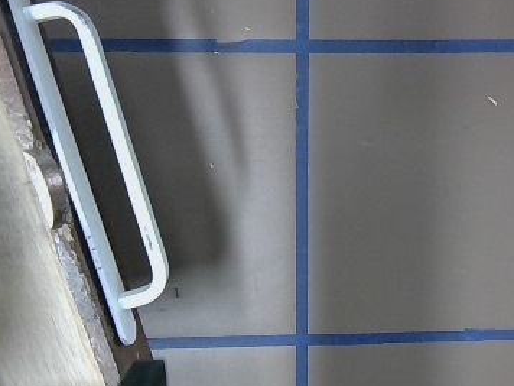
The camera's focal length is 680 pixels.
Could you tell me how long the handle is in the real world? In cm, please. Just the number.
16.3

